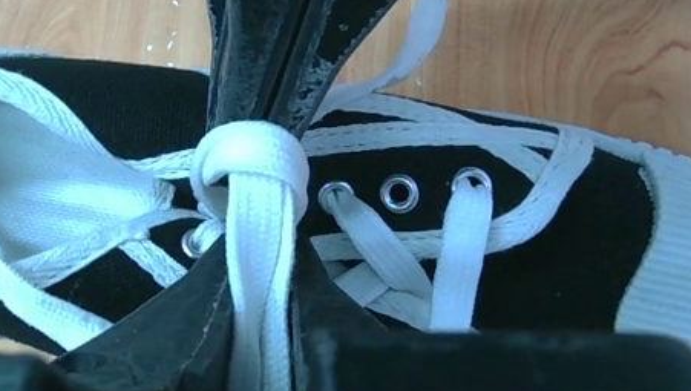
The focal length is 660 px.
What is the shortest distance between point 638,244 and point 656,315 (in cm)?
1.5

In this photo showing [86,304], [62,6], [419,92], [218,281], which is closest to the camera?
[218,281]

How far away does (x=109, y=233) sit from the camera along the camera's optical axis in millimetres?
141

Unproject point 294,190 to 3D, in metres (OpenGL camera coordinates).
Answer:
(-0.009, 0.001, -0.117)

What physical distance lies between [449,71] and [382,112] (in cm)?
6.1

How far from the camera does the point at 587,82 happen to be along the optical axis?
0.195 metres

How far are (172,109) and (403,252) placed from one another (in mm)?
61

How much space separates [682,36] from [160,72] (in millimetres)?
147

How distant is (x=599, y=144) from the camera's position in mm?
156

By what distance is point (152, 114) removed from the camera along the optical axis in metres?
0.144

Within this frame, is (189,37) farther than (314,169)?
Yes

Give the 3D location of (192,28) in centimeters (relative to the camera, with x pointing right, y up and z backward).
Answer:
(-5.3, 5.7, -22.0)

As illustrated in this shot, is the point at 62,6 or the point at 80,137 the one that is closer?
the point at 80,137

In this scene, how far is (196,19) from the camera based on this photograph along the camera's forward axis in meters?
0.221

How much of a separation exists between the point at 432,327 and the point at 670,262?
0.169ft

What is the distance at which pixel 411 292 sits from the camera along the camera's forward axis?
5.90 inches

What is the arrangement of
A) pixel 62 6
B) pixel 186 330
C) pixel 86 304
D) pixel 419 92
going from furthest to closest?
pixel 62 6, pixel 419 92, pixel 86 304, pixel 186 330

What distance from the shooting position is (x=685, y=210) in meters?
0.145

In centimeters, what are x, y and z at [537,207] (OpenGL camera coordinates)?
(4.1, -0.2, -14.5)

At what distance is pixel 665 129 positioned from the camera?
0.189 meters

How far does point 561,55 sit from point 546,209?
72 millimetres

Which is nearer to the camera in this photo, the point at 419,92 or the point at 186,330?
the point at 186,330

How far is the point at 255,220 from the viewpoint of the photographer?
11.3 centimetres
